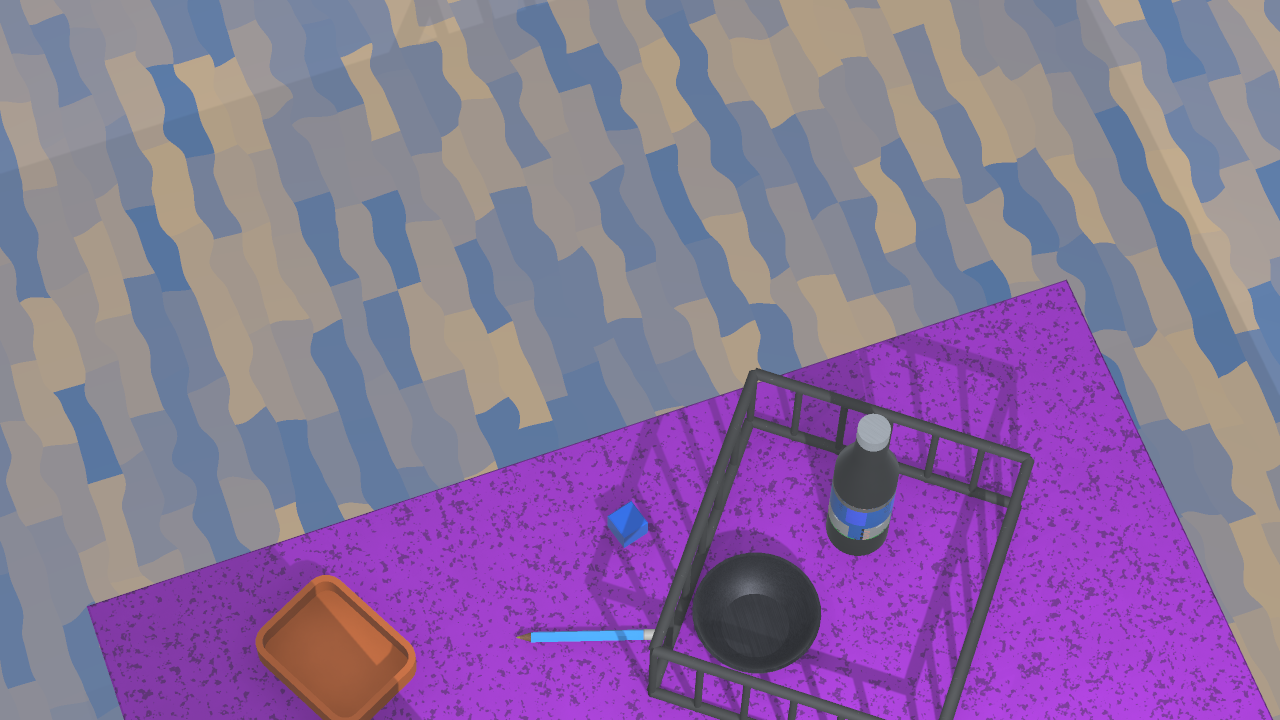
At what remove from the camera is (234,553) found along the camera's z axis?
4.225 metres

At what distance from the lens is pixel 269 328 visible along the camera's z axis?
14.271 feet

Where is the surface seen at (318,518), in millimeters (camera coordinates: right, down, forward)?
(-378, 186, 4245)

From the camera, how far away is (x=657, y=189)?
4.437m

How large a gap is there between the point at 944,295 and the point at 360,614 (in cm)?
119.2

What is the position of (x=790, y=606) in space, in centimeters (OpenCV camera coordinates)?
(14.3, 23.4, 342.7)

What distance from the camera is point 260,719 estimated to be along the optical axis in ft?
11.094

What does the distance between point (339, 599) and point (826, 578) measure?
46.4 cm

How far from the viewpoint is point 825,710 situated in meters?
3.266

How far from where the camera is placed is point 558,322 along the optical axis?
4.358 meters

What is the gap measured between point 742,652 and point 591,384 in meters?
0.958

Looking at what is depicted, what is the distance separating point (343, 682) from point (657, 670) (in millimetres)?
295

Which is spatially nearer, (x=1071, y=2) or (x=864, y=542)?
(x=864, y=542)

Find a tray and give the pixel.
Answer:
[336, 652]

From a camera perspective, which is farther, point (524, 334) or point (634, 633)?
point (524, 334)

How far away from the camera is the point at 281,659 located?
134.01 inches

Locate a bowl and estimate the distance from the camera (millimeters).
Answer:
(756,612), 3429 millimeters

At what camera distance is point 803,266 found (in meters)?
4.395
